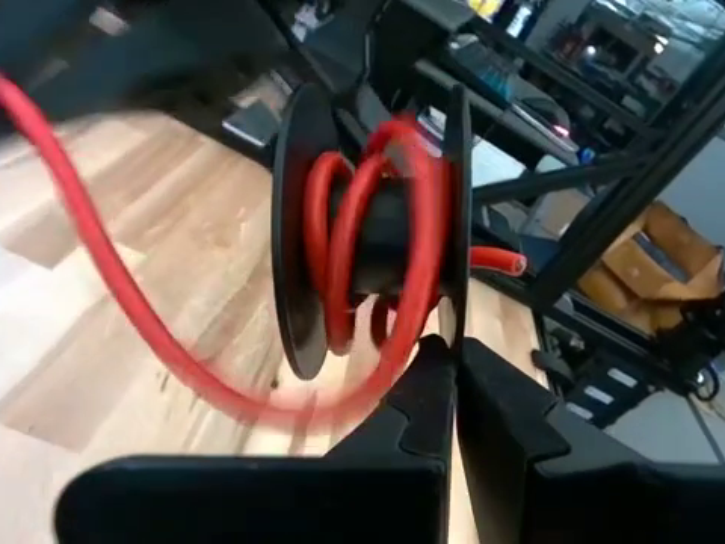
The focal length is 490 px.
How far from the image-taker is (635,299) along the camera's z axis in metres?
1.377

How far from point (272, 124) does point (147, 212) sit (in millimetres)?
247

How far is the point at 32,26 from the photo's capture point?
12.1 centimetres

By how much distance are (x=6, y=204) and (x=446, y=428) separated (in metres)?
0.414

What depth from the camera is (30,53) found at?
0.122 m

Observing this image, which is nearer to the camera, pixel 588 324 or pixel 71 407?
pixel 71 407

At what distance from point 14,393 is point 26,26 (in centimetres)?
22.8

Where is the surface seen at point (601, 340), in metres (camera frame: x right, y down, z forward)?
(0.332, 0.095, 0.654)

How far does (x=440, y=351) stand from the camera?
9.4cm

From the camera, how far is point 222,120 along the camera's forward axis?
584mm

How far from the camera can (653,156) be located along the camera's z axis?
51.0cm

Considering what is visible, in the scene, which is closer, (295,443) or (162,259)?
(295,443)

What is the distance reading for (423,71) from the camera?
878 millimetres

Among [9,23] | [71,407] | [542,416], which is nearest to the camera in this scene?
[542,416]

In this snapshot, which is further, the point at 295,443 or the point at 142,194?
the point at 142,194

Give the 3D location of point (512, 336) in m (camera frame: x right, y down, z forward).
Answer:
(0.179, 0.076, 0.569)

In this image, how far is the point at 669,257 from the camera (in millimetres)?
1394

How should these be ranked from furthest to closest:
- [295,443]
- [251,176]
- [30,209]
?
[251,176]
[30,209]
[295,443]

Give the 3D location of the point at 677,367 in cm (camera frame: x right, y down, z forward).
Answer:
(45.5, 13.9, 67.1)

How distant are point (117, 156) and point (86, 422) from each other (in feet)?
0.926

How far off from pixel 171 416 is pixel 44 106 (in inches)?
8.95

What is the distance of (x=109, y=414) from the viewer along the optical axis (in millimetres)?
291

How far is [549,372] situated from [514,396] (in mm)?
516
